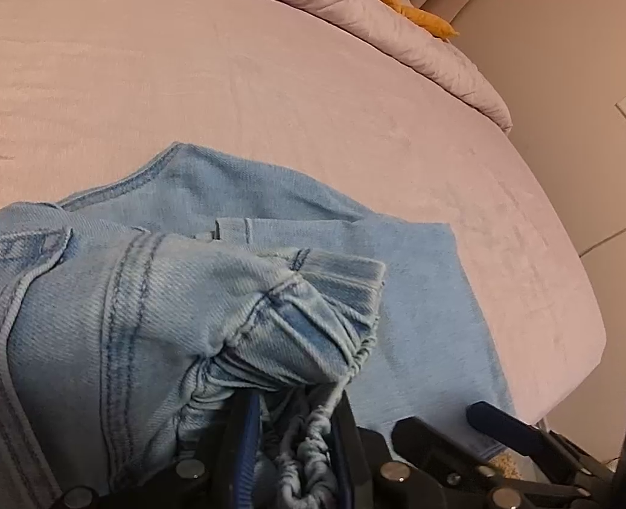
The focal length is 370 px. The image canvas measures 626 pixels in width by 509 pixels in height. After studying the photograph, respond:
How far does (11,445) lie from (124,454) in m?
0.04

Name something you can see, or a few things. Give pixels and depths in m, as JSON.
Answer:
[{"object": "lilac bed", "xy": [171, 82], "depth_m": 0.252}, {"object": "light blue denim pants", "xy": [122, 336], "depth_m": 0.086}]

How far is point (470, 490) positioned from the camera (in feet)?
0.34

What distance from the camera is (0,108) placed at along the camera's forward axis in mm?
157

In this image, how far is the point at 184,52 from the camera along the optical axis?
0.953 feet

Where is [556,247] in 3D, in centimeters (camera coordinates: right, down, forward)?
(47.1, -3.0, 61.2)

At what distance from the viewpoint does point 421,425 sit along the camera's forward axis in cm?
13.8

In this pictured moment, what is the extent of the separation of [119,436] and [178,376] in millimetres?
27

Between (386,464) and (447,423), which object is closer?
(386,464)

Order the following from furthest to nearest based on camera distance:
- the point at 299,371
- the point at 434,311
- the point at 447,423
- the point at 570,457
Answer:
the point at 434,311 → the point at 447,423 → the point at 570,457 → the point at 299,371

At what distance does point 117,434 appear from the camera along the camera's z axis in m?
0.09

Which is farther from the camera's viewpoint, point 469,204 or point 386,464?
point 469,204

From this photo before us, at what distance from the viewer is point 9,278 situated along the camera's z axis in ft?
0.29

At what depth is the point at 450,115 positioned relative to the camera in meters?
0.65

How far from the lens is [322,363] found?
0.334 ft

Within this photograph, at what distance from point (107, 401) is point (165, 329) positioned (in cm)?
2.7

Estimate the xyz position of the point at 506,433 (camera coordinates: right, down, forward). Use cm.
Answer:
(12.5, 10.8, 19.3)

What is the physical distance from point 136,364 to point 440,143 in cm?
51.1
